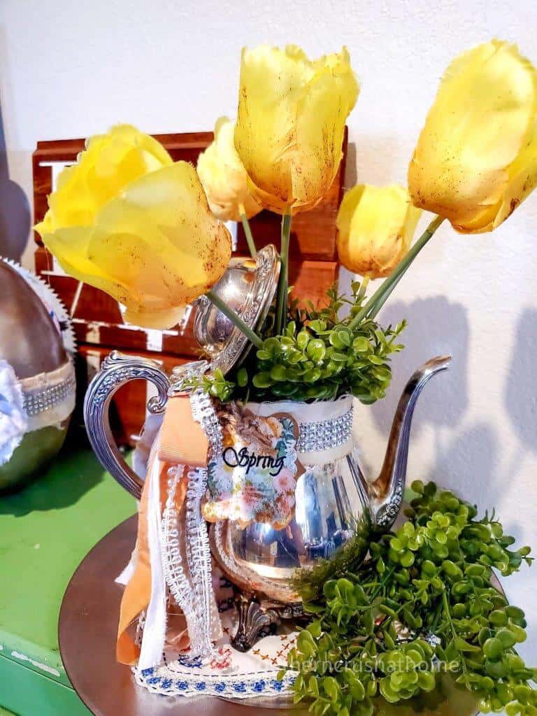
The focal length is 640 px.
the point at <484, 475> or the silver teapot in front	The silver teapot
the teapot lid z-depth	17.0 inches
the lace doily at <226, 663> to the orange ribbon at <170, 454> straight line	6.3 inches
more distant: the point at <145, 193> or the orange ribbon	The orange ribbon
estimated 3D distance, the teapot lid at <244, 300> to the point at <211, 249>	3.0 inches
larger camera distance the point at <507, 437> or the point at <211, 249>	The point at <507, 437>
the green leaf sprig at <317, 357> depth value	15.6 inches
